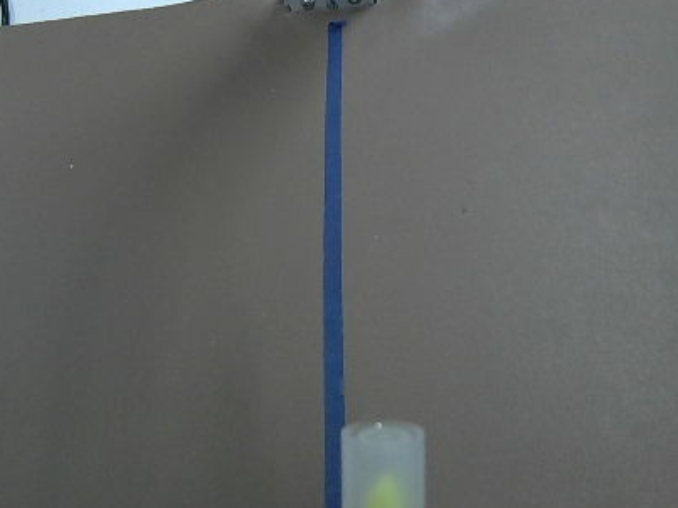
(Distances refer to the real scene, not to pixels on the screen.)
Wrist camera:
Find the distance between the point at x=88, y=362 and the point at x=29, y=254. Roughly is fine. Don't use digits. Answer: Nine centimetres.
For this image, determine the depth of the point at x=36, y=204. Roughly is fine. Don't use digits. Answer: Forty-eight centimetres.
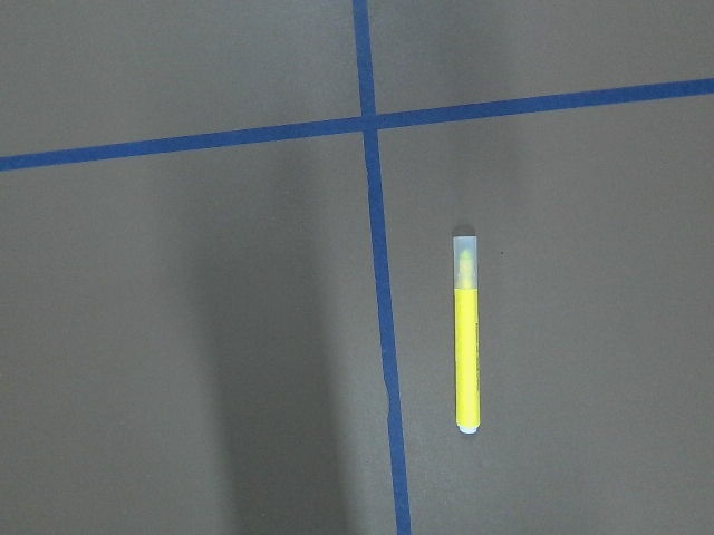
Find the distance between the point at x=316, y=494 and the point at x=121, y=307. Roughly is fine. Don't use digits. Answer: Twenty centimetres.
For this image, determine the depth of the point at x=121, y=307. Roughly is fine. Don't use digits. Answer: Thirty-eight centimetres.
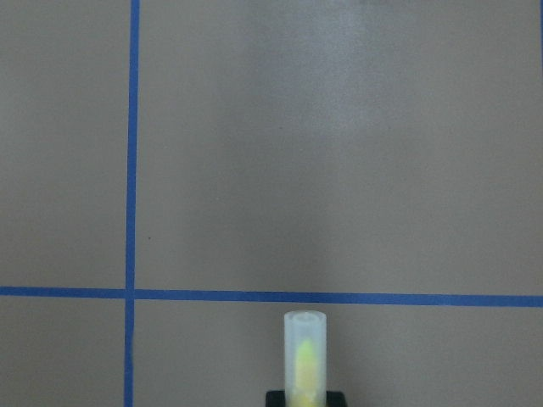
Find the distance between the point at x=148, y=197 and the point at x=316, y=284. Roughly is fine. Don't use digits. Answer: Nineteen centimetres.
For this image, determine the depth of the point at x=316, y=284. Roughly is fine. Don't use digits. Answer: Thirty-eight centimetres.
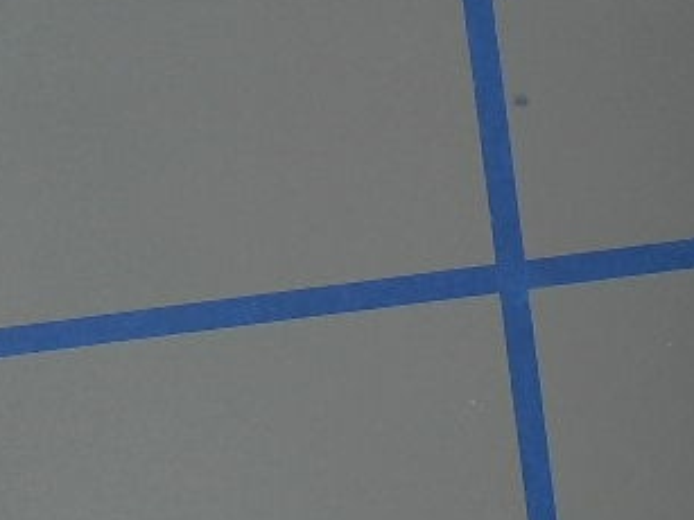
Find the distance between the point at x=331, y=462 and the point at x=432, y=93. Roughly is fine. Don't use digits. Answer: Thirteen centimetres.
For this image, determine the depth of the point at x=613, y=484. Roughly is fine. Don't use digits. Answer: Thirty-six centimetres.
